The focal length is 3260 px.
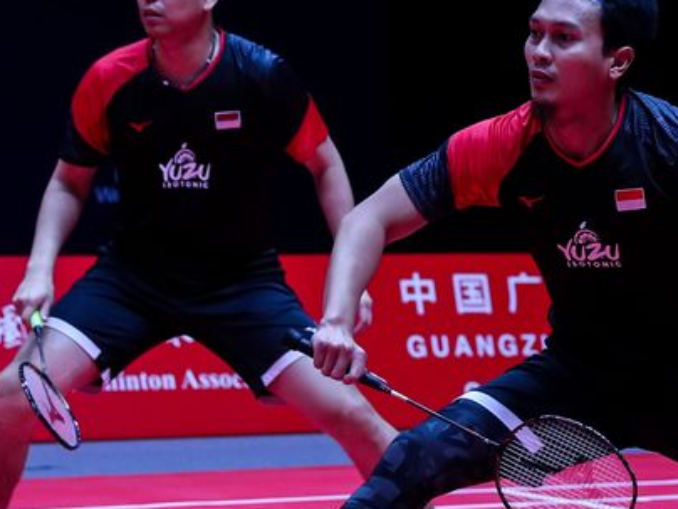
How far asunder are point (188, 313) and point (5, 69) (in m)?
11.9

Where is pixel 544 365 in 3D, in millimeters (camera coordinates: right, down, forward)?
(427, 230, 6772)

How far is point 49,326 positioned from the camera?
27.4ft

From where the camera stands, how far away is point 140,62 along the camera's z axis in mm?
8457

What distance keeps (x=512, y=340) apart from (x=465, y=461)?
33.1ft

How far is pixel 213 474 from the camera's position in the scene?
542 inches

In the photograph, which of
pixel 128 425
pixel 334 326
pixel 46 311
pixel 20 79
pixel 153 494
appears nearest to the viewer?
pixel 334 326

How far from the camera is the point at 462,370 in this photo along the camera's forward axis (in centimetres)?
1629

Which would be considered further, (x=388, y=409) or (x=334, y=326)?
(x=388, y=409)

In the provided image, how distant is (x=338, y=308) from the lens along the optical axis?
6.25 metres

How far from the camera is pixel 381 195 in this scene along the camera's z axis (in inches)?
259

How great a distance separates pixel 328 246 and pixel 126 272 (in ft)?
42.7

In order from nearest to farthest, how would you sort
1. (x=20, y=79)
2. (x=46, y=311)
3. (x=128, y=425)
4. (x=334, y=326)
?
(x=334, y=326), (x=46, y=311), (x=128, y=425), (x=20, y=79)

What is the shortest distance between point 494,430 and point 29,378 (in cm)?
174

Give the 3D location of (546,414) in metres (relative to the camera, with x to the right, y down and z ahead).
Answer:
(0.42, 0.33, 6.65)

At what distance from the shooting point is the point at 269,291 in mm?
8509

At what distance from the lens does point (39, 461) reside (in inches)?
582

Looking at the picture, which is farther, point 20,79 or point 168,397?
point 20,79

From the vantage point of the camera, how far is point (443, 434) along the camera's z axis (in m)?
6.46

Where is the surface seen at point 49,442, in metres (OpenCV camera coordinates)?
(-1.40, 0.91, 15.82)

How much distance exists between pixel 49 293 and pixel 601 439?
2.08 metres

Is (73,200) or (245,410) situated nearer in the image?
(73,200)

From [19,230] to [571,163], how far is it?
13.9 m
